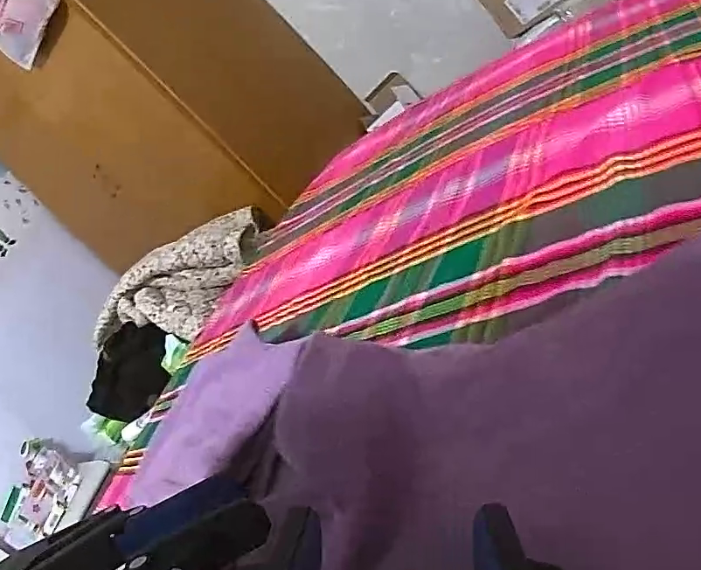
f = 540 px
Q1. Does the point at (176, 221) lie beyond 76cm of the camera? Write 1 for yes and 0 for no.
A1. 1

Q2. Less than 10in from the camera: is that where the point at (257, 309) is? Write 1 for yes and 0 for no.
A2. 0

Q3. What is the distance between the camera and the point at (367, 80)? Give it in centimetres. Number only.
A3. 160.1

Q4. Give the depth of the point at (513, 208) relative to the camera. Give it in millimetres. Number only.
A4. 310

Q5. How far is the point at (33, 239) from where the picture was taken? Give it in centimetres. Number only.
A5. 162.1

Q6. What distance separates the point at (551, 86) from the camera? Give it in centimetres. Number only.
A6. 43.5

